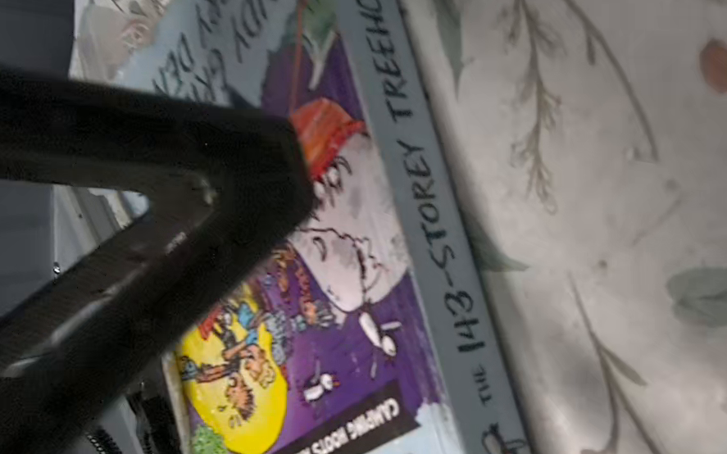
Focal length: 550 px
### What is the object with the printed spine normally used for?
It is a book, normally used for reading.

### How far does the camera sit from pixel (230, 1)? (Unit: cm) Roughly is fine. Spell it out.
Sixteen centimetres

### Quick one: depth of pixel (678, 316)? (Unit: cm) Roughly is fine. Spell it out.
Nine centimetres

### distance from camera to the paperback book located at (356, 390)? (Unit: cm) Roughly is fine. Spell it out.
Fourteen centimetres

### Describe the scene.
A colourful illustrated book with a grey-blue spine lies on a pale surface patterned with leaves and sprigs. A dark, angular gripper part reaches in from the left and covers some of the cover. The area along the left edge is dark and cluttered.

